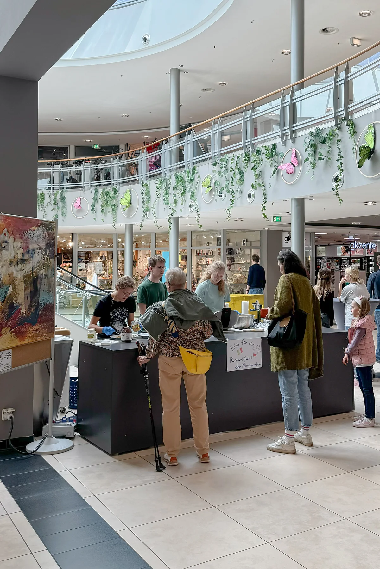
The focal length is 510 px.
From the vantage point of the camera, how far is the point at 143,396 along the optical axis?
4535 millimetres

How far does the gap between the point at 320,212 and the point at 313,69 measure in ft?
16.7

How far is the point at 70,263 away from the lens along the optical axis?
21.3m

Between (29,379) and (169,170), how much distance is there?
8868 millimetres

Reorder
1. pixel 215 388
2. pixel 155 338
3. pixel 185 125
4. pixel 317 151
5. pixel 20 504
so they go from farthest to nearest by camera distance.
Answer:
pixel 185 125 → pixel 317 151 → pixel 215 388 → pixel 155 338 → pixel 20 504

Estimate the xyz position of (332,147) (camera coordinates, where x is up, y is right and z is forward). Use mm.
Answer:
(2145, 2230, 7992)

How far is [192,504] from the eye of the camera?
3.50 metres

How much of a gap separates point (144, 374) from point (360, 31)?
1063 centimetres

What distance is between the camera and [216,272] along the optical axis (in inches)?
231

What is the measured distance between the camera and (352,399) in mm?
5883

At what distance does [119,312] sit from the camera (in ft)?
18.7

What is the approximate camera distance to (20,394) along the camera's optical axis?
4758 mm

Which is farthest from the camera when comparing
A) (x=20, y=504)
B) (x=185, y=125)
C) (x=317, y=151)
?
(x=185, y=125)

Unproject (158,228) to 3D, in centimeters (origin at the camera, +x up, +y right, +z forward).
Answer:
(187, -104, 1689)

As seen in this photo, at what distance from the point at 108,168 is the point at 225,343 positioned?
449 inches

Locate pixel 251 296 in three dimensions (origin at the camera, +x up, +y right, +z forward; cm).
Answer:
(-27, 137, 1147)

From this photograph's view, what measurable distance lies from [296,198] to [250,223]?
5.83 m

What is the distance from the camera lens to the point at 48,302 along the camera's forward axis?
4625mm

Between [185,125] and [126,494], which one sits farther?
[185,125]

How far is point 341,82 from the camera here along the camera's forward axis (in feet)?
25.6

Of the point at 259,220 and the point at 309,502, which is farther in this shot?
the point at 259,220

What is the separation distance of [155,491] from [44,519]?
31.5 inches
